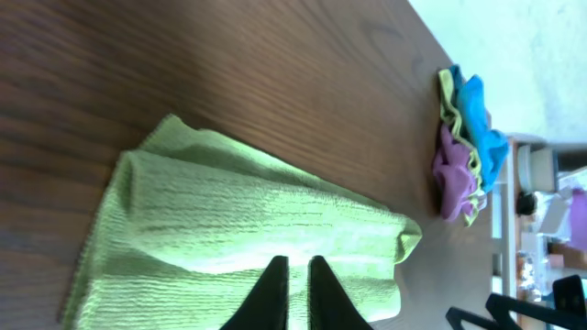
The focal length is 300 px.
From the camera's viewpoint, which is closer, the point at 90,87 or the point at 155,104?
the point at 90,87

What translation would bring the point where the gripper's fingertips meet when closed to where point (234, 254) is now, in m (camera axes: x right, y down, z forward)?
(-0.034, 0.017, 0.073)

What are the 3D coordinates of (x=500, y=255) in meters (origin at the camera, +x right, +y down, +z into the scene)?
(0.696, 0.306, 1.004)

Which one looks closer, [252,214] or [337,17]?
[252,214]

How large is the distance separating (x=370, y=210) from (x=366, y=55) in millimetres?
178

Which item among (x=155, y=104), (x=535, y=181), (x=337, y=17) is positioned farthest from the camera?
(x=535, y=181)

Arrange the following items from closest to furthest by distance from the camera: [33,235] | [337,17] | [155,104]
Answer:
[33,235] < [155,104] < [337,17]

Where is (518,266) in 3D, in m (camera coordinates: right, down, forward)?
(0.761, 0.345, 1.007)

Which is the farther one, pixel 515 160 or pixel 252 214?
pixel 515 160

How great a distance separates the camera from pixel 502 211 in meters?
1.030

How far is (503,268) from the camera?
3.267 feet

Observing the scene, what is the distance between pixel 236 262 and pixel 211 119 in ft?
0.294

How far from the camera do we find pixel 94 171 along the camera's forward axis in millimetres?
142

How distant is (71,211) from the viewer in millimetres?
135

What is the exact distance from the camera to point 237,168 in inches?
7.88

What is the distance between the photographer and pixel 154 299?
151mm

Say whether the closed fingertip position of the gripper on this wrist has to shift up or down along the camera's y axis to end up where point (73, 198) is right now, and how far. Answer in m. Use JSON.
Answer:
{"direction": "up", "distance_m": 0.019}

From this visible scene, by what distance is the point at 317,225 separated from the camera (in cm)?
22.6

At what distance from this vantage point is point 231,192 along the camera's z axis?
168mm

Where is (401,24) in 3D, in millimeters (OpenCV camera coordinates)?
(146, -196, 411)

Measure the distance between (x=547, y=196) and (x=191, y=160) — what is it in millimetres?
1359

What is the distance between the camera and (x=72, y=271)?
0.135 m

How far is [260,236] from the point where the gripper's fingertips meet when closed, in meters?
0.089

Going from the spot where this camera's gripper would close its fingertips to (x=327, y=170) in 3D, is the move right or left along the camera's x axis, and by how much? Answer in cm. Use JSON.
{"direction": "right", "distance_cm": 3.1}

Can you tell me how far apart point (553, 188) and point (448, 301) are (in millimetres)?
860

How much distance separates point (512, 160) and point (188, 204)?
1.257 metres

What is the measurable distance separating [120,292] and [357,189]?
23.1 cm
